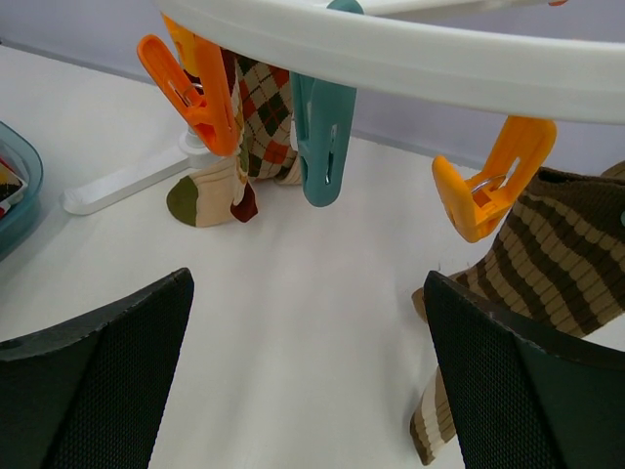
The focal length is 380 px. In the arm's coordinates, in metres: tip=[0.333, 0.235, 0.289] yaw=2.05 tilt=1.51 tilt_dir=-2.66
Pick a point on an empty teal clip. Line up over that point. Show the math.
Empty teal clip: at (322, 138)
Going straight down, the gripper lands at: (286, 418)
Gap right in the image: about 0.001 m
Gap up in the image: about 0.031 m
Image right, in the arm's axes = (cos(yaw), sin(yaw)) = (cos(2.05), sin(2.05)) = (-0.461, 0.887)
Image up, in the arm's axes = (-sin(yaw), cos(yaw)) = (-0.887, -0.461)
Move = gap right * image right + gap up * image up = 0.001 * (-0.461, 0.887) + 0.031 * (-0.887, -0.461) = (-0.028, -0.013) m
Target = tip + move = (0.333, 0.235) + (-0.028, -0.013) = (0.305, 0.222) m
Length of the move = sqrt((-0.028)^2 + (-0.013)^2) = 0.031 m
Lined up already (within 0.02 m)? 0.031 >= 0.02, so no
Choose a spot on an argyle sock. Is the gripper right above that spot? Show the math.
Argyle sock: at (266, 107)
Going straight down, the gripper lands at: (286, 418)
Gap right in the image: about -0.038 m
Gap up in the image: about 0.258 m
Image right, in the arm's axes = (cos(yaw), sin(yaw)) = (cos(2.05), sin(2.05)) = (-0.461, 0.887)
Image up, in the arm's axes = (-sin(yaw), cos(yaw)) = (-0.887, -0.461)
Move = gap right * image right + gap up * image up = -0.038 * (-0.461, 0.887) + 0.258 * (-0.887, -0.461) = (-0.211, -0.153) m
Target = tip + move = (0.333, 0.235) + (-0.211, -0.153) = (0.122, 0.082) m
Length of the move = sqrt((-0.211)^2 + (-0.153)^2) = 0.261 m
Lined up (within 0.02 m)? 0.261 >= 0.02, so no
